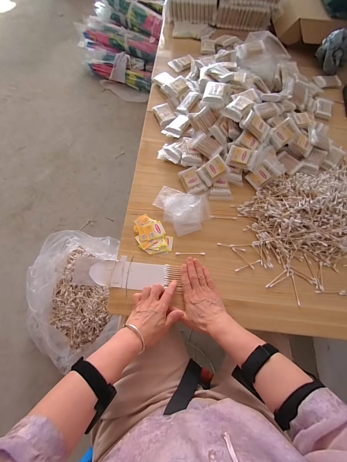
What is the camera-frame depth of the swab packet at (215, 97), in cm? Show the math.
Opposite edges: (221, 82), (213, 109)
True size parallel to the image plane ≈ 7.5 cm
Apparent size = √((221 − 213)² + (109 − 82)²) = 28 px
Focal length ≈ 220 px
Distance = focal length × true size ÷ apparent size = 220 × 7.5 ÷ 28 = 58.9 cm
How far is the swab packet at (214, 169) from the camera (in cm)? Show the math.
Opposite edges: (201, 180), (224, 162)
True size parallel to the image plane ≈ 7.7 cm
Apparent size = √((224 − 201)² + (180 − 162)²) = 29 px
Distance = focal length × true size ÷ apparent size = 220 × 7.7 ÷ 29 = 58.4 cm
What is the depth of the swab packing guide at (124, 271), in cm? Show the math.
Opposite edges: (74, 268), (163, 277)
True size parallel to the image plane ≈ 20.2 cm
Apparent size = √((163 − 74)² + (277 − 268)²) = 89 px
Distance = focal length × true size ÷ apparent size = 220 × 20.2 ÷ 89 = 49.9 cm
